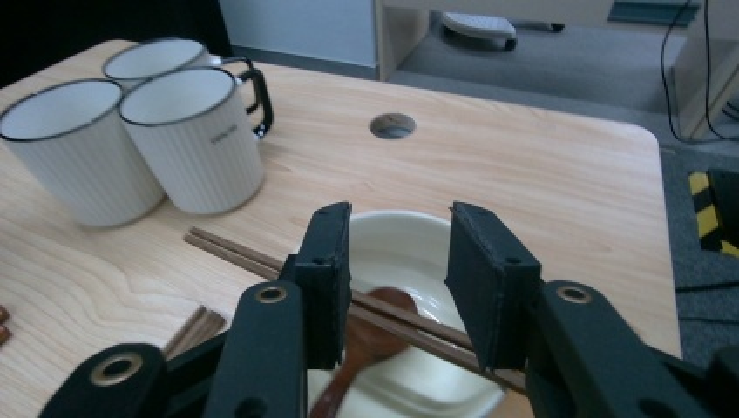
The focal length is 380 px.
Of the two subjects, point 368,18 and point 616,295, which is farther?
point 368,18

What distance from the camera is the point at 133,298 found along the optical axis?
27.3 cm

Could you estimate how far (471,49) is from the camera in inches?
72.54

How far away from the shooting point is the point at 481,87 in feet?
5.234

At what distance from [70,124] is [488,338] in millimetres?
380

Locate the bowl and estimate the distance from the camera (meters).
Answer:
(410, 237), 0.225 meters

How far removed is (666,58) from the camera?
1589 millimetres

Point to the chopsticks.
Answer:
[264,260]

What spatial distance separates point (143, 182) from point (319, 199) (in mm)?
146

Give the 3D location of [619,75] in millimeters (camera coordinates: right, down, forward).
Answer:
(1070, -566, 1598)

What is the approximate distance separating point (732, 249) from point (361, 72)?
139.0 cm

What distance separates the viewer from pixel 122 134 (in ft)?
0.936

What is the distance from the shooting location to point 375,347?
7.41 inches

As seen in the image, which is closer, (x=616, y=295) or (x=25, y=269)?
(x=616, y=295)

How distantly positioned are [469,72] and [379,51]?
428 millimetres

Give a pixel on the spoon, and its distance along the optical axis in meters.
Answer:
[372,345], 0.189 meters

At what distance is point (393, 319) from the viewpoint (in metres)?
0.188

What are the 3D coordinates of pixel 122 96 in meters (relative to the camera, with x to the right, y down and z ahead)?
(-0.187, -0.086, 0.287)

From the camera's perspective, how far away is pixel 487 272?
0.257 ft
